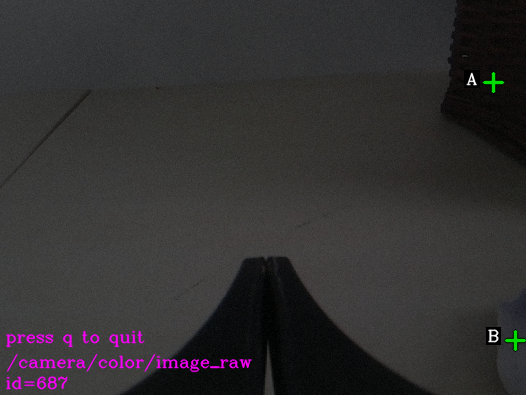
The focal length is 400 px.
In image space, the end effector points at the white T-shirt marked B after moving down.
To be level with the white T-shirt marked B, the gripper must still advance 11cm.
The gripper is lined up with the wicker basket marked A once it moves 24cm right and 2cm up.
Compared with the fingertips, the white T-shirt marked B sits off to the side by 16cm right.
